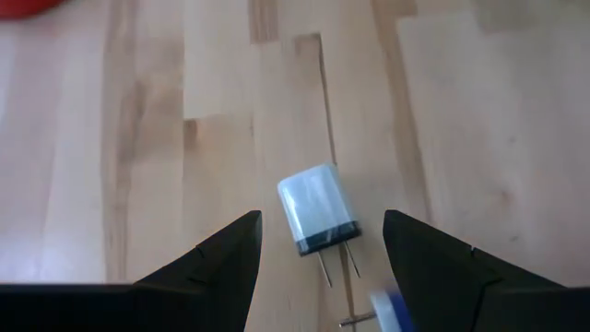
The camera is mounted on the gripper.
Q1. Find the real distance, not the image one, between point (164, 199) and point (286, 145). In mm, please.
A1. Around 75 mm, point to point.

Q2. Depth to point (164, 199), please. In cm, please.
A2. I'd say 16.7 cm.

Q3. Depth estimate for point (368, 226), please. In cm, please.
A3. 14.8 cm.

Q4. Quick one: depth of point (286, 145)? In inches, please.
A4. Somewhere near 6.5 in.

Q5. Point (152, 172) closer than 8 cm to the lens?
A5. No

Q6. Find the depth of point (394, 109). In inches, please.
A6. Point (394, 109) sits about 6.3 in away.

